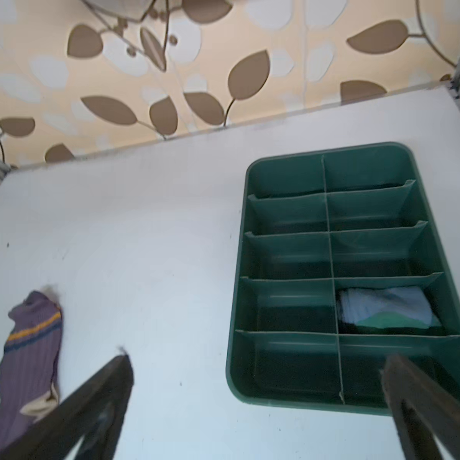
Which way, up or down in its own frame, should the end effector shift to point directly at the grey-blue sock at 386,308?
It's down.
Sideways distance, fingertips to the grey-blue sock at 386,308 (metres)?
Probably 0.144m right.
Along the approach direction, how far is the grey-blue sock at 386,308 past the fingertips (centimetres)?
Close to 15.2cm.
